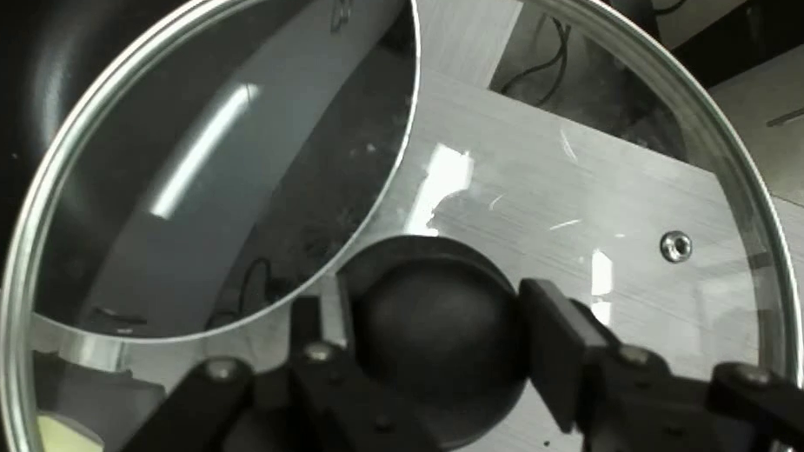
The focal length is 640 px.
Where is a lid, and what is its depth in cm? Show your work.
Pixel: (338, 112)
Edge pixels: (6, 275), (733, 132)
Span in the image = √((733 − 6)² + (275 − 132)²) = 741 px
Real span ≈ 24.6 cm
Distance = focal length × real span / span in the image = 640 × 24.6 / 741 = 21.2 cm
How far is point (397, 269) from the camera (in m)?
0.164
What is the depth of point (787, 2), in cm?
72.1
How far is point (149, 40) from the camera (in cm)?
20.6
